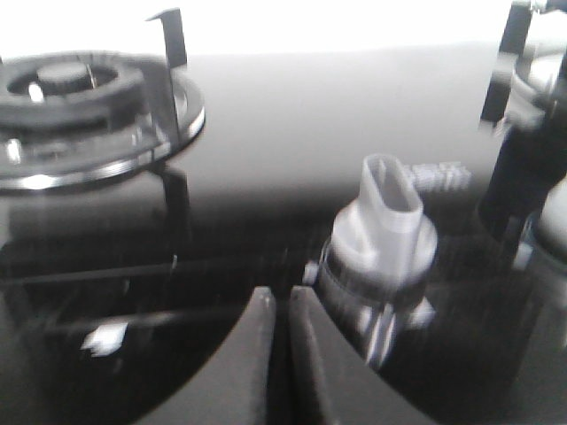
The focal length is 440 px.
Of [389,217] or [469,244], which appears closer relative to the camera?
[389,217]

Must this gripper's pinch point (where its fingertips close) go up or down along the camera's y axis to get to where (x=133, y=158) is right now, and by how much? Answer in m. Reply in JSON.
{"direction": "up", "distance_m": 0.055}

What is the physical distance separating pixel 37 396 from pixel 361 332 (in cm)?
11.0

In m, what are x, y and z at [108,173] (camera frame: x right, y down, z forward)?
(-0.102, -0.013, 0.254)

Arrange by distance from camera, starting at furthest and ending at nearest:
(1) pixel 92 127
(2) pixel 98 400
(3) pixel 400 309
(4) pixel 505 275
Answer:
(1) pixel 92 127
(4) pixel 505 275
(3) pixel 400 309
(2) pixel 98 400

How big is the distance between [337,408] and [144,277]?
0.139 m

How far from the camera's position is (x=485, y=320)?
0.165 metres

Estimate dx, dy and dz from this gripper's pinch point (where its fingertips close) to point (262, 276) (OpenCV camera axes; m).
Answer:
(-0.009, 0.002, 0.069)

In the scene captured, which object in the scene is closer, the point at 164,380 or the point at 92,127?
the point at 164,380

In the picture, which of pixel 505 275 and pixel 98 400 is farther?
pixel 505 275

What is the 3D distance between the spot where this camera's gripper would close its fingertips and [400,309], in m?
0.065

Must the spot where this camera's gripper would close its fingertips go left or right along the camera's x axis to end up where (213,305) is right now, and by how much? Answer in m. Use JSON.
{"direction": "left", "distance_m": 0.027}

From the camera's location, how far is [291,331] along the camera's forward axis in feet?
0.340

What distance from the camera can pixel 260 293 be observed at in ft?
0.353

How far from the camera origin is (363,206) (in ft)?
0.583

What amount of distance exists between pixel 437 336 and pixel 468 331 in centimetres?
1.2

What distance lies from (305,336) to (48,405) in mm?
101

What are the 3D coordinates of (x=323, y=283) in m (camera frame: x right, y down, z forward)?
(0.016, 0.037, 0.179)

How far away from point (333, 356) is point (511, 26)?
1.355 feet

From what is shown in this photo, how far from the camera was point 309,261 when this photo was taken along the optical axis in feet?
0.631

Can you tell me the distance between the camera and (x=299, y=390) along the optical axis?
3.65 inches

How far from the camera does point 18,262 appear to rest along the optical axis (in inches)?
7.69

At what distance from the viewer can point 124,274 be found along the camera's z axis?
0.189 m

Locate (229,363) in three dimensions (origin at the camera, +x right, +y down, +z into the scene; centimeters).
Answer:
(-1.0, 3.0, 7.7)

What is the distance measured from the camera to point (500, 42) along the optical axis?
418 mm

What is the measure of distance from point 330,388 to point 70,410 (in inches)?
4.15

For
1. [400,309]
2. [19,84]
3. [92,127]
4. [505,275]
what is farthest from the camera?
[19,84]
